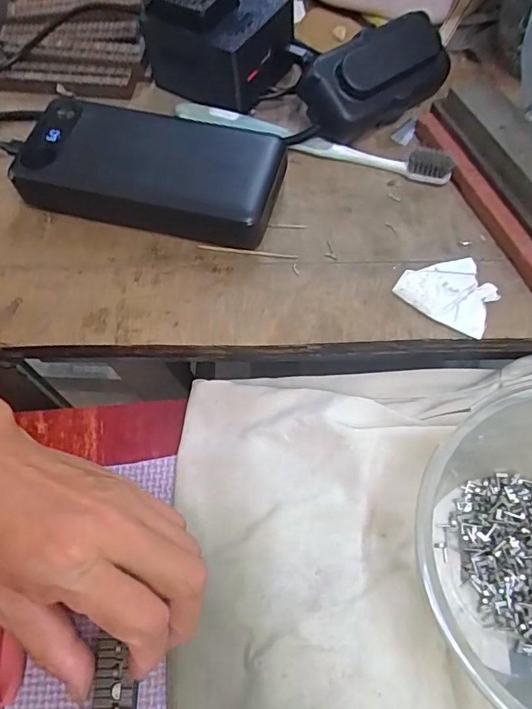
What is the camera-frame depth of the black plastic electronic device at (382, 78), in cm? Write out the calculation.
Edges: (306, 114), (441, 42)
True span parallel to the image plane ≈ 9.8 cm
Apparent span = sqrt((441 - 306)^2 + (114 - 42)^2) = 153 px
Focal length ≈ 500 px
Distance from the camera = focal length * true span / apparent span = 500 * 9.8 / 153 = 32.0 cm
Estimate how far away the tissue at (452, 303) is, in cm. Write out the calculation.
Edges: (394, 285), (485, 328)
True span parallel to the image plane ≈ 5.7 cm
Apparent span = sqrt((485 - 394)^2 + (328 - 285)^2) = 101 px
Distance from the camera = focal length * true span / apparent span = 500 * 5.7 / 101 = 28.2 cm
